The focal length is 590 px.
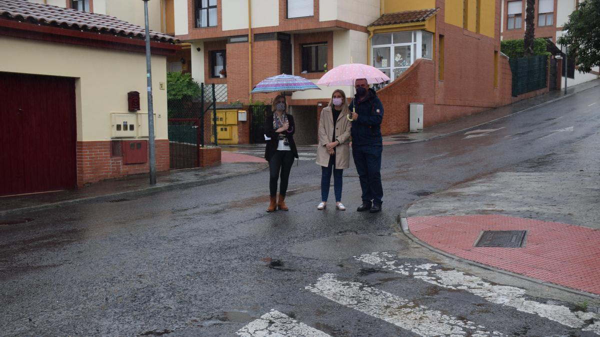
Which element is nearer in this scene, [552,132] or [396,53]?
[552,132]

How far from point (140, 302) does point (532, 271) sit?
3.78 meters

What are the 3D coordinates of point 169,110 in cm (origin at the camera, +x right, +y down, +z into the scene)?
(-674, -299, 3053)

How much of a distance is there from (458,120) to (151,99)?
67.8 feet

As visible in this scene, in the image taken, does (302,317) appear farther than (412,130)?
No

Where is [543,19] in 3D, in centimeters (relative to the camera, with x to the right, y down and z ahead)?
(2158, -1324, 5247)

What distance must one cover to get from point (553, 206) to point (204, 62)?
25478mm

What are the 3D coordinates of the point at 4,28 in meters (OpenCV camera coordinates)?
(-5.98, -2.83, 11.98)

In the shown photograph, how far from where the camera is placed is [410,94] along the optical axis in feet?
90.6

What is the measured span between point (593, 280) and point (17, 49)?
11.5 metres

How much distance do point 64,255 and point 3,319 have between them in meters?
2.18

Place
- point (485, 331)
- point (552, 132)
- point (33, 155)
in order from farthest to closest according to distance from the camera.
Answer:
1. point (552, 132)
2. point (33, 155)
3. point (485, 331)

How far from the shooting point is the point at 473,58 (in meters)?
32.8

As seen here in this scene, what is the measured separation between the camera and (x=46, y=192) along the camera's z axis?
1302cm

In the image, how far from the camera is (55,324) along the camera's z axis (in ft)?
14.9

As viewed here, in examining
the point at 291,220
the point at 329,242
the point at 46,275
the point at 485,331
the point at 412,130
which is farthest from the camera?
the point at 412,130

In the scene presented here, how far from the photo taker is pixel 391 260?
6.43m

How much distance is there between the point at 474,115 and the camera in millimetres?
32344

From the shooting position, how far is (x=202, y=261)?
6410mm

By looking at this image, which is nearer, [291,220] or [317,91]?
[291,220]

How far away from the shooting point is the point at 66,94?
13.6 meters

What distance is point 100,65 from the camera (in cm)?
1419

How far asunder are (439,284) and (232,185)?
27.0ft
